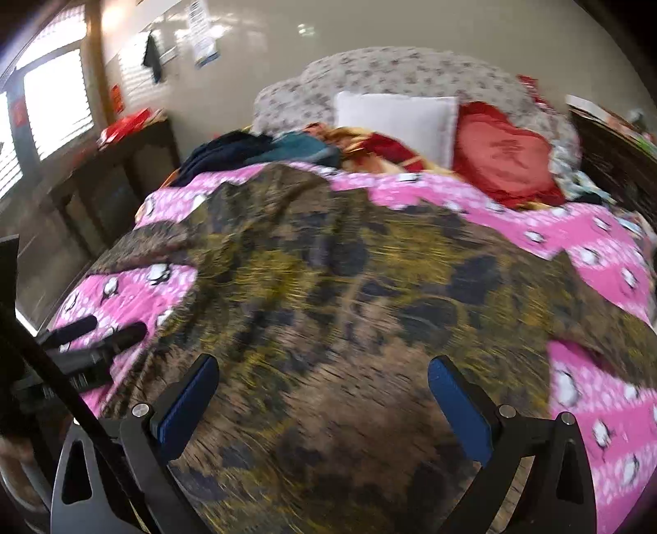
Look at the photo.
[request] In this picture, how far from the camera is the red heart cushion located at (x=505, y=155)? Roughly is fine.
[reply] Approximately 53 centimetres
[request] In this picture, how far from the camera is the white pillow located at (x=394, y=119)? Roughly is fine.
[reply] Approximately 64 centimetres
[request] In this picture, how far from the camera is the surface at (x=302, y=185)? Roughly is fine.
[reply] Approximately 34 centimetres
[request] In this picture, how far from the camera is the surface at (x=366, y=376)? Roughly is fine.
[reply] Approximately 21 centimetres
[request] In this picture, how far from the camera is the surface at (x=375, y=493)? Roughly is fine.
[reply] Approximately 14 centimetres
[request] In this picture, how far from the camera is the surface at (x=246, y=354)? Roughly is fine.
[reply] Approximately 23 centimetres
